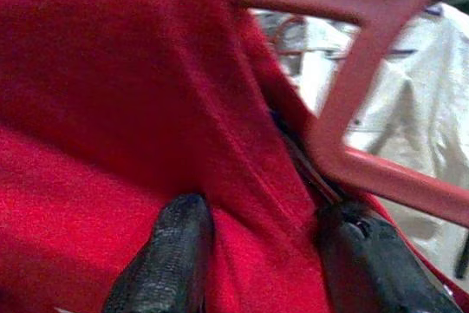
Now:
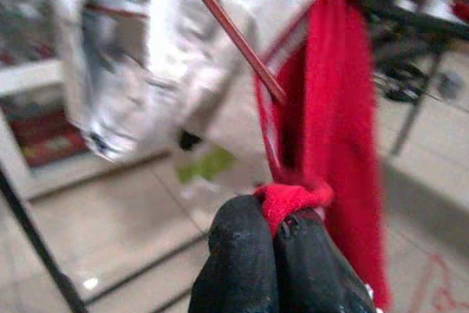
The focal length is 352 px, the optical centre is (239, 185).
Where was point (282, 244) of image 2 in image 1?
on the gripper
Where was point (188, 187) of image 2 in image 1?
hidden
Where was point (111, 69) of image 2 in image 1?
hidden
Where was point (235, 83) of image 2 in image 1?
[380, 146]
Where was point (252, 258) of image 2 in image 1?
on the gripper
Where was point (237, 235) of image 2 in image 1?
on the gripper
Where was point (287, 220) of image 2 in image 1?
on the gripper
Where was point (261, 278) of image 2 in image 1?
on the gripper
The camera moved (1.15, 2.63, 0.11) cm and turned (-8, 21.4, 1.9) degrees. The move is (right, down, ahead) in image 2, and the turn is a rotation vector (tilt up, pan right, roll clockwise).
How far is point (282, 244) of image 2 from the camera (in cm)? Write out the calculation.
Match in image 1: it moves with the camera, so can't triangulate
Depth ≈ 7.2 cm
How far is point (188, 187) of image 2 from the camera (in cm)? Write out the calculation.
Match in image 1: hidden, so can't triangulate
Depth ≈ 95.1 cm
